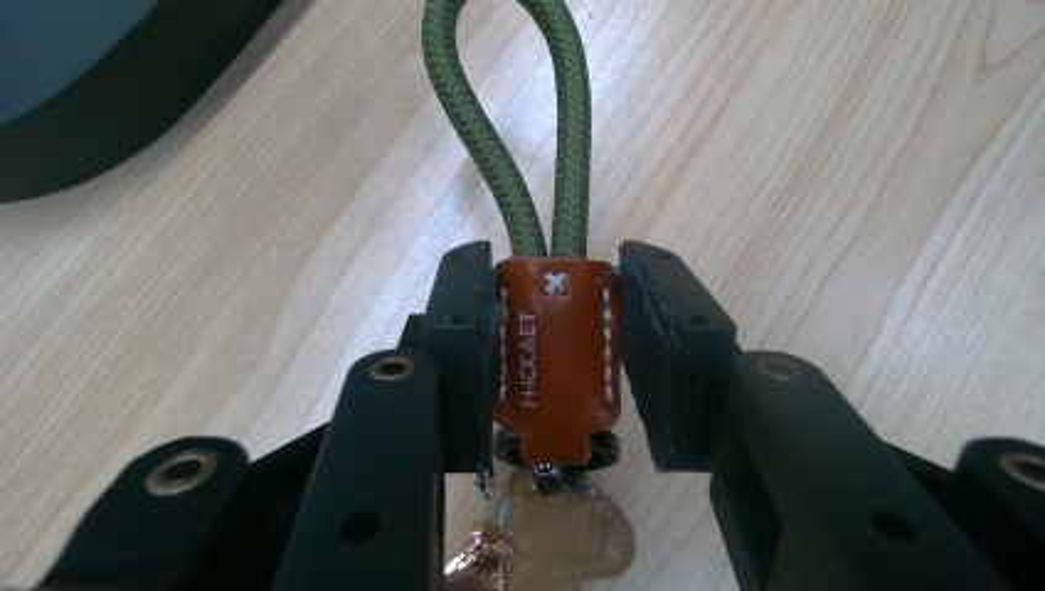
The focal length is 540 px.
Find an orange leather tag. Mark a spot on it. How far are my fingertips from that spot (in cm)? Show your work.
Where the fingertips would meet: pixel (546, 272), depth ≈ 10.8 cm
Orange leather tag: pixel (555, 405), depth ≈ 9.0 cm
Ahead = object depth - fingertip depth = 9.0 - 10.8 = -1.8 cm
Right of the fingertips ≈ 0.1 cm
Down from the fingertips ≈ 2.3 cm
Distance = √(ahead² + right² + down²) = √((-1.8)² + 0.1² + 2.3²) = 2.9 cm
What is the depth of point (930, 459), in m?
0.142
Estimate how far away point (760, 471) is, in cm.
6.5
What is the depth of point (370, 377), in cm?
7.3
